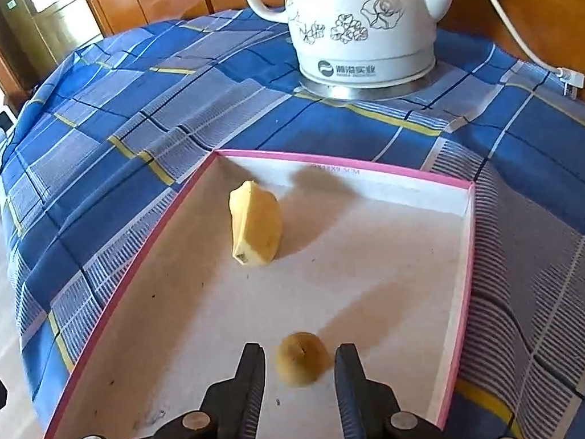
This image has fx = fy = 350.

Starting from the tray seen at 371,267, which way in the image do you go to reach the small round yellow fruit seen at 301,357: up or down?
down
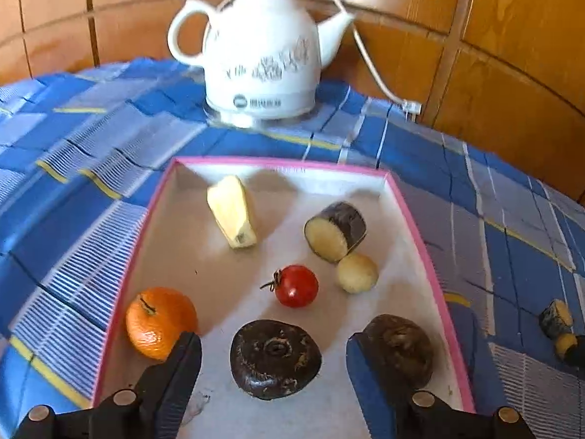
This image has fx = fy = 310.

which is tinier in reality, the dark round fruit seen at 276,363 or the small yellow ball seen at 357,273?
small yellow ball
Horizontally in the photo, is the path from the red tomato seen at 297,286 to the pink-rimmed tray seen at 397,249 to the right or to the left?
right
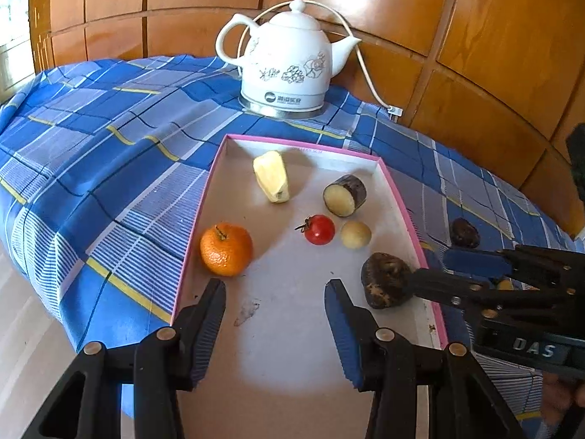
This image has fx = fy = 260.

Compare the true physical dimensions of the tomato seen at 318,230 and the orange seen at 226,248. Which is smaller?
tomato
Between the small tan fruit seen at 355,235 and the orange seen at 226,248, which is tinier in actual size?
small tan fruit
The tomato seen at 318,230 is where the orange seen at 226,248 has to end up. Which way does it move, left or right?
right
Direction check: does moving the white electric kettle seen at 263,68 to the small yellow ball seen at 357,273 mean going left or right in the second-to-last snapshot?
right
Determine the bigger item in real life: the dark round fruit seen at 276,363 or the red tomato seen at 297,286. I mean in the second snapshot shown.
dark round fruit
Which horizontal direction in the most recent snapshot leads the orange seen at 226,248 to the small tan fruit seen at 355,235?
right
